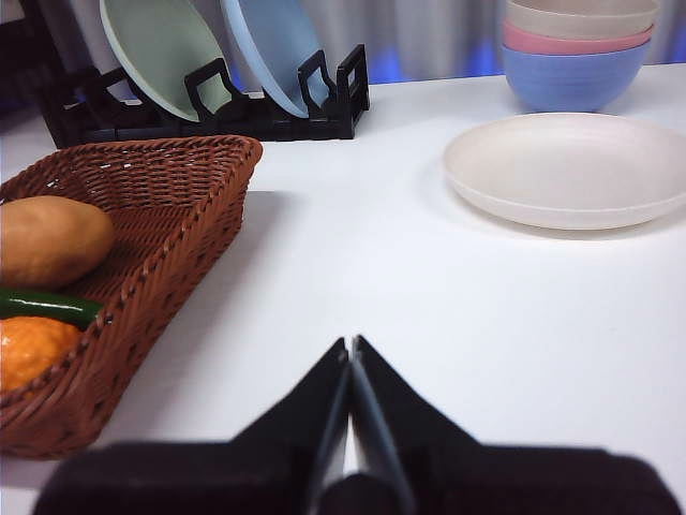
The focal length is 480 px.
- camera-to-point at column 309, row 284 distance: 13 inches
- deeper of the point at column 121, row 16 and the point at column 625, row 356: the point at column 121, row 16
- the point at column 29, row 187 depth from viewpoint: 15 inches
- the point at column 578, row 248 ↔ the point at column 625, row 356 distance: 4 inches
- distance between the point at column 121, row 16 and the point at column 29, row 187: 10 inches
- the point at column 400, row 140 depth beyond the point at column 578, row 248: 8 inches
